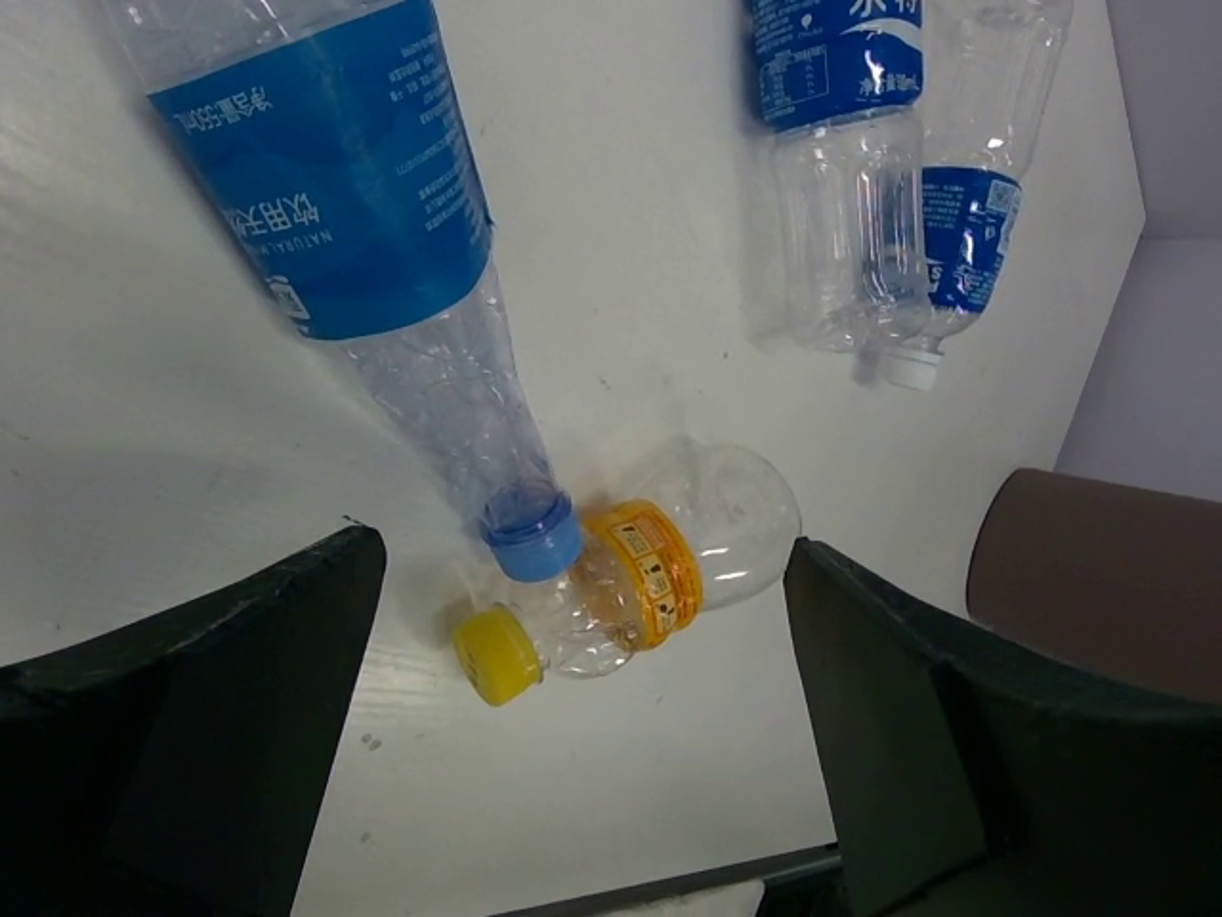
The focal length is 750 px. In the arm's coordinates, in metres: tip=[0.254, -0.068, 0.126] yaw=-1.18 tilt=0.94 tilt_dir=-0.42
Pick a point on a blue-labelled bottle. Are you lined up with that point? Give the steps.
Blue-labelled bottle: pixel (837, 62)
Spot straight below the gripper: (323, 440)
Gap right in the picture ~ 0.185 m
Gap up in the picture ~ 0.124 m
Picture right, in the arm's axes = (cos(yaw), sin(yaw)) = (cos(-1.18), sin(-1.18)) = (0.381, -0.925)
Picture up, in the arm's axes = (-sin(yaw), cos(yaw)) = (0.925, 0.381)
Move = gap right * picture right + gap up * picture up = 0.185 * (0.381, -0.925) + 0.124 * (0.925, 0.381) = (0.185, -0.124) m
New position = tip + move = (0.254, -0.068) + (0.185, -0.124) = (0.439, -0.192) m
Length of the move = sqrt(0.185**2 + (-0.124)**2) = 0.223 m
Lined up (within 0.02 m)? 0.223 >= 0.02, so no
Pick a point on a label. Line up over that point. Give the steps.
Label: pixel (329, 148)
Spot straight below the gripper: (323, 440)
Gap right in the picture ~ -0.016 m
Gap up in the picture ~ 0.078 m
Picture right, in the arm's axes = (cos(yaw), sin(yaw)) = (cos(-1.18), sin(-1.18)) = (0.381, -0.925)
Picture up, in the arm's axes = (-sin(yaw), cos(yaw)) = (0.925, 0.381)
Move = gap right * picture right + gap up * picture up = -0.016 * (0.381, -0.925) + 0.078 * (0.925, 0.381) = (0.066, 0.045) m
New position = tip + move = (0.254, -0.068) + (0.066, 0.045) = (0.320, -0.023) m
Length of the move = sqrt(0.066**2 + 0.045**2) = 0.080 m
Lined up before the move (within 0.02 m)? 0.080 >= 0.02, so no
